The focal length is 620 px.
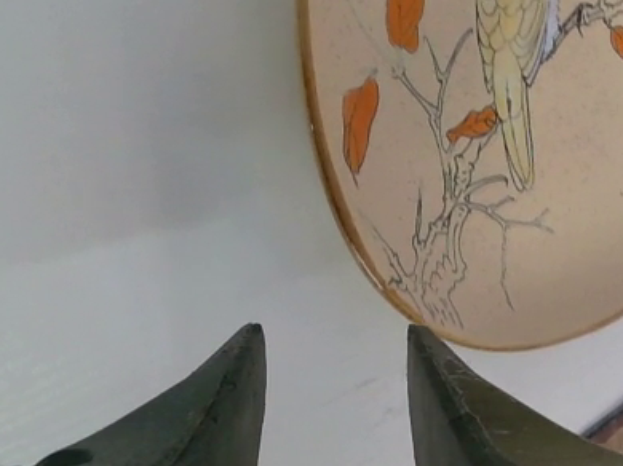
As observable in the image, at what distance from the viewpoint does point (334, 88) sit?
16.4 cm

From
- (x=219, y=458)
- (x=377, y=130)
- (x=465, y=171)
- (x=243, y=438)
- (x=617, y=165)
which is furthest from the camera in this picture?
(x=617, y=165)

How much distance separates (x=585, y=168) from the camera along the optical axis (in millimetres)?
228

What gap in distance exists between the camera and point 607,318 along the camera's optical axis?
0.216 meters

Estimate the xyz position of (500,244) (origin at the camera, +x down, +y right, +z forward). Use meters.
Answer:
(0.004, 0.065, 0.210)

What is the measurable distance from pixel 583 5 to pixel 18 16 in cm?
18.0

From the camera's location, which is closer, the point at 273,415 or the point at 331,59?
the point at 331,59

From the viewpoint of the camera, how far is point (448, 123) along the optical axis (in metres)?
0.196

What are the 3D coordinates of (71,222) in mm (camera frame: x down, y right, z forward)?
(-2, -60, 158)

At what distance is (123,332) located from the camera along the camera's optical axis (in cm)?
16.7

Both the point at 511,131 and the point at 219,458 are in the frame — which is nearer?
the point at 219,458

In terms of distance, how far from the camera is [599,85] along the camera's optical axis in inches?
8.92

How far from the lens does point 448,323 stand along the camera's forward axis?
0.188m

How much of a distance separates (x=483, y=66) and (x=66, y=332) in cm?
14.7

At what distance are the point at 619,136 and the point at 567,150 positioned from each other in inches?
1.10

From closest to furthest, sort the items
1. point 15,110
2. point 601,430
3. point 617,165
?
point 15,110 < point 617,165 < point 601,430

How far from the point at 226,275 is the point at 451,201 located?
76 mm

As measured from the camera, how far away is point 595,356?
25.8 cm

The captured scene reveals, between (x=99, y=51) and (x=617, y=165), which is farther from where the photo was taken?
(x=617, y=165)

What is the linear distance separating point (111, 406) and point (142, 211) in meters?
0.053

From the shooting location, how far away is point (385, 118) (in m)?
0.180

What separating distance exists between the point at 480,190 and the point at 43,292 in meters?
0.135

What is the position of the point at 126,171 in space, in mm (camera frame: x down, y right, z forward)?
(-16, -47, 162)
